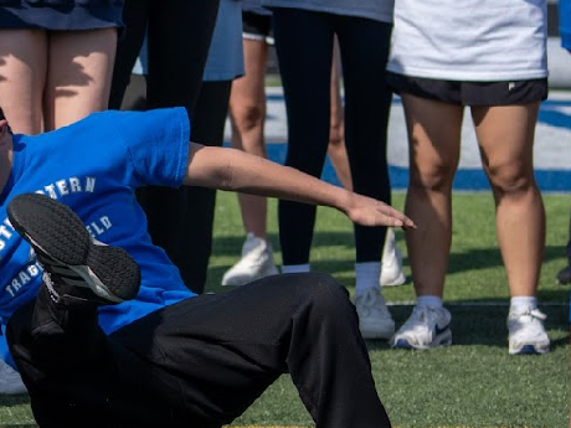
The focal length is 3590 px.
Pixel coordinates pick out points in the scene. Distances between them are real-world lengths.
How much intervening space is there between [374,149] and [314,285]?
6.24 meters

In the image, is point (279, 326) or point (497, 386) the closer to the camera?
point (279, 326)

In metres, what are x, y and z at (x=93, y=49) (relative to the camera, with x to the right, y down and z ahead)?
(-0.66, -0.57, 12.44)

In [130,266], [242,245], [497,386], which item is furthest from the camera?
[242,245]

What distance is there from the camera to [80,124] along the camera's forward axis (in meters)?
9.40

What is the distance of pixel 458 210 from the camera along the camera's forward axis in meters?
23.1

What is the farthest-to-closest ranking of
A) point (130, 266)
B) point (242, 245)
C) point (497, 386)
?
1. point (242, 245)
2. point (497, 386)
3. point (130, 266)

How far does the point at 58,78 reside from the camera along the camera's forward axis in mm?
12505

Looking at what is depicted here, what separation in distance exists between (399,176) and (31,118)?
46.5ft

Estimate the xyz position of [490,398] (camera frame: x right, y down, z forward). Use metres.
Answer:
(0.71, 0.64, 12.51)

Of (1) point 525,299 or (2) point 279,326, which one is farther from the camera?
(1) point 525,299

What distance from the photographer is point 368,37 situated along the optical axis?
1499 centimetres

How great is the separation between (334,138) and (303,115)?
15.5ft

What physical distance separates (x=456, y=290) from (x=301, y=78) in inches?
109

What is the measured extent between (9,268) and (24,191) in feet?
0.65

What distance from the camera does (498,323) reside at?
1576 cm

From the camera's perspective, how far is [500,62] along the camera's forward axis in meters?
14.1

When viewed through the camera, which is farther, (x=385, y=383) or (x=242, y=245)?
(x=242, y=245)

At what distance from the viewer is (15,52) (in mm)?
12284

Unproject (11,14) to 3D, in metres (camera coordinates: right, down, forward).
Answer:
(-0.93, -0.68, 12.23)

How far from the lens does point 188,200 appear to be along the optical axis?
14.1 m

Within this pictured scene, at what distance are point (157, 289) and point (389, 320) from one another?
5.39 metres

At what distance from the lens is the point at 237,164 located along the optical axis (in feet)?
29.8
